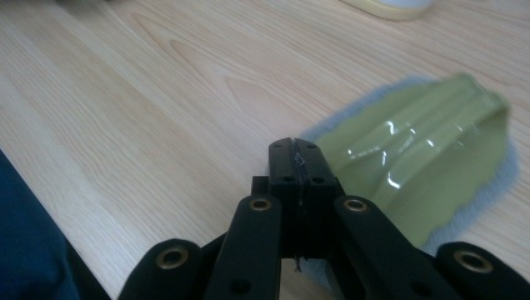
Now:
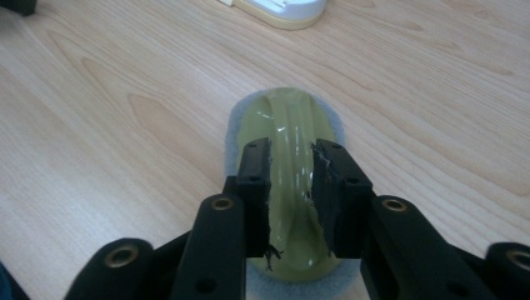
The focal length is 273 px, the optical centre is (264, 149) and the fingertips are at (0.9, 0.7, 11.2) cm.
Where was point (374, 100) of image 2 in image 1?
[514, 95]
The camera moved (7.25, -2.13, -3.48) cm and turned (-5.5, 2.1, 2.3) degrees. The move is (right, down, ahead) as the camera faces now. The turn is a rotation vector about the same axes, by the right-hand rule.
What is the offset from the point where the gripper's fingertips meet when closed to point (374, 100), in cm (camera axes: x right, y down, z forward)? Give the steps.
Match in image 1: (514, 95)
Lens distortion: small
With the camera's turn undone = (514, 95) rotated by (5.5, -2.1, -2.3) degrees = (499, 60)
Disparity in x = 499 - 374 = 125 px
Pixels from centre = 499 - 264 = 235 px
Depth = (focal length * move right - pixels from centre * move ahead) / disparity = (273 * 7.25 - 235 * (-3.48)) / 125 = (1979.25 - (-817.8)) / 125 = 2797.05 / 125 = 22.4 cm
Right of the camera = (x - centre x) * depth / focal length = (374 - 264) * 22.4 / 273 = 9.0 cm
Down from the camera = (y - centre y) * depth / focal length = (100 - 149) * 22.4 / 273 = -4.0 cm
From the fingertips = (right, down, depth) - fingertips = (9.0, -4.0, 22.4) - (0.9, 0.7, 11.2) = (8.1, -4.7, 11.2) cm
Between the fingers? no
